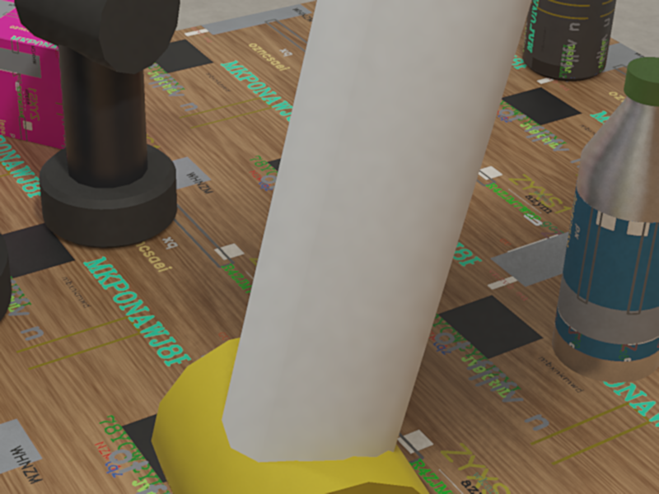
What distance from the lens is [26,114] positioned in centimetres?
95.3

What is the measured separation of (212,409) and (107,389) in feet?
0.82

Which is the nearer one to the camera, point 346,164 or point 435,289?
point 346,164

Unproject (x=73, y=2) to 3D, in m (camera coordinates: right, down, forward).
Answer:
(-0.143, -0.137, 0.776)

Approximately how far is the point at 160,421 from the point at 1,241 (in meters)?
0.30

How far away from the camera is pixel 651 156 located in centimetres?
69.5

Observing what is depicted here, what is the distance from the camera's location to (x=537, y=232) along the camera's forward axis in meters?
0.89

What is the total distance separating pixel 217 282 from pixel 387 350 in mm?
385

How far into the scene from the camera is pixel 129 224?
849mm

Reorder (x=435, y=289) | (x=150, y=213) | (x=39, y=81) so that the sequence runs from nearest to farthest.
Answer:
1. (x=435, y=289)
2. (x=150, y=213)
3. (x=39, y=81)

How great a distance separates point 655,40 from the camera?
3.14 m

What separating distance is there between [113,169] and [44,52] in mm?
125

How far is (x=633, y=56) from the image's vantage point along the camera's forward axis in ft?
3.66

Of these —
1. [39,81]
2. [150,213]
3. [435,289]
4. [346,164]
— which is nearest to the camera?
[346,164]

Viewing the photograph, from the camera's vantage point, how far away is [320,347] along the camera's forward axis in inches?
17.82

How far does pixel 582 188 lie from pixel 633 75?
6.8cm

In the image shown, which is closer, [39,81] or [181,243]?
[181,243]

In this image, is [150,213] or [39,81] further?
[39,81]

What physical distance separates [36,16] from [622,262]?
360 mm

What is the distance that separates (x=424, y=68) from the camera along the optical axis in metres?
0.41

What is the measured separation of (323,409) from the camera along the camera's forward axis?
18.25 inches

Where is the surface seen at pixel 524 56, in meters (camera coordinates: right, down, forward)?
(0.153, -0.150, 1.089)

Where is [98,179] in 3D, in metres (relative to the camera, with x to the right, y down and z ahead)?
(-0.142, -0.041, 0.848)
